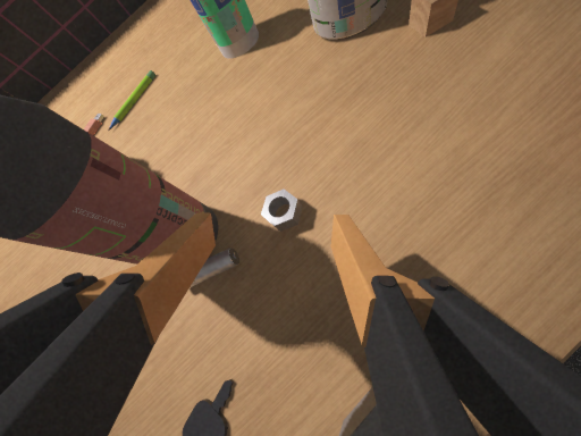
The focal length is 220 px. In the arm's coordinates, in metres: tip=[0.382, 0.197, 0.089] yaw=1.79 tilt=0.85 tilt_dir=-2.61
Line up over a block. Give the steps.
Block: pixel (431, 15)
Where the gripper would land if it went straight down: (297, 250)
Offset right in the picture: about 0.118 m
Offset up in the picture: about 0.179 m
Picture right, in the arm's axes = (cos(yaw), sin(yaw)) = (cos(1.79), sin(1.79)) = (-0.217, 0.976)
Picture up, in the arm's axes = (-sin(yaw), cos(yaw)) = (-0.976, -0.217)
Move = offset right * picture right + offset up * picture up = 0.118 * (-0.217, 0.976) + 0.179 * (-0.976, -0.217) = (-0.200, 0.076) m
Target = tip + move = (0.382, 0.197) + (-0.200, 0.076) = (0.182, 0.273) m
Distance to move = sqrt((-0.200)^2 + 0.076^2) = 0.214 m
Already lined up (within 0.02 m)? 0.214 >= 0.02, so no
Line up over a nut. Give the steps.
Nut: pixel (276, 203)
Where the gripper would land if it went straight down: (297, 250)
Offset right in the picture: about -0.015 m
Offset up in the picture: about 0.036 m
Picture right, in the arm's axes = (cos(yaw), sin(yaw)) = (cos(1.79), sin(1.79)) = (-0.217, 0.976)
Picture up, in the arm's axes = (-sin(yaw), cos(yaw)) = (-0.976, -0.217)
Move = offset right * picture right + offset up * picture up = -0.015 * (-0.217, 0.976) + 0.036 * (-0.976, -0.217) = (-0.032, -0.022) m
Target = tip + move = (0.382, 0.197) + (-0.032, -0.022) = (0.350, 0.175) m
Distance to move = sqrt((-0.032)^2 + (-0.022)^2) = 0.039 m
Already lined up (within 0.02 m)? 0.039 >= 0.02, so no
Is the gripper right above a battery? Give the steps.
Battery: pixel (217, 265)
Where the gripper would land if it went straight down: (297, 250)
Offset right in the picture: about -0.058 m
Offset up in the picture: about -0.011 m
Picture right, in the arm's axes = (cos(yaw), sin(yaw)) = (cos(1.79), sin(1.79)) = (-0.217, 0.976)
Picture up, in the arm's axes = (-sin(yaw), cos(yaw)) = (-0.976, -0.217)
Move = offset right * picture right + offset up * picture up = -0.058 * (-0.217, 0.976) + (-0.011) * (-0.976, -0.217) = (0.023, -0.054) m
Target = tip + move = (0.382, 0.197) + (0.023, -0.054) = (0.405, 0.143) m
Distance to move = sqrt(0.023^2 + (-0.054)^2) = 0.059 m
Lined up (within 0.02 m)? 0.059 >= 0.02, so no
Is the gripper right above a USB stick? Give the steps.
USB stick: pixel (94, 124)
Where the gripper would land if it went straight down: (297, 250)
Offset right in the picture: about -0.309 m
Offset up in the picture: about 0.208 m
Picture right, in the arm's axes = (cos(yaw), sin(yaw)) = (cos(1.79), sin(1.79)) = (-0.217, 0.976)
Picture up, in the arm's axes = (-sin(yaw), cos(yaw)) = (-0.976, -0.217)
Move = offset right * picture right + offset up * picture up = -0.309 * (-0.217, 0.976) + 0.208 * (-0.976, -0.217) = (-0.136, -0.347) m
Target = tip + move = (0.382, 0.197) + (-0.136, -0.347) = (0.246, -0.150) m
Distance to move = sqrt((-0.136)^2 + (-0.347)^2) = 0.373 m
Lined up (within 0.02 m)? 0.373 >= 0.02, so no
